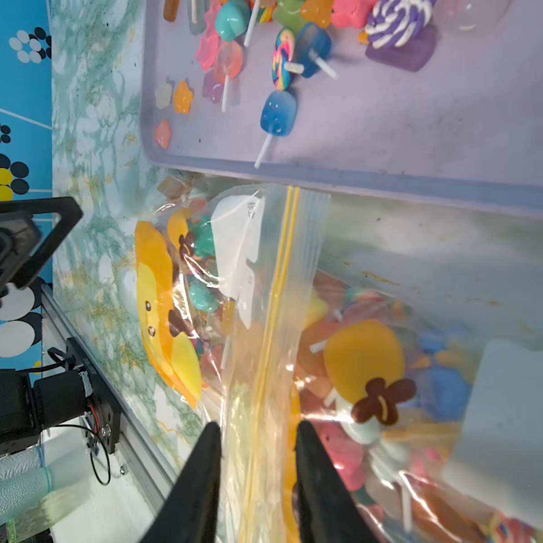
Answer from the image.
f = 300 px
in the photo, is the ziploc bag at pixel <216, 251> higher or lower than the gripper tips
Higher.
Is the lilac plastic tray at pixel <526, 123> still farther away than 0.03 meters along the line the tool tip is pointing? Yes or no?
Yes.
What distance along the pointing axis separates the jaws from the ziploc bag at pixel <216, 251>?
8.9 centimeters.
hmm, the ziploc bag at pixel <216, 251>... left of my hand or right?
Left.
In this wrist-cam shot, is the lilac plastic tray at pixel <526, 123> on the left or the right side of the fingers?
Right.
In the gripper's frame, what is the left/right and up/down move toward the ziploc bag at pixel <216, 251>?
Left by 1.9 centimeters, up by 2.0 centimeters.
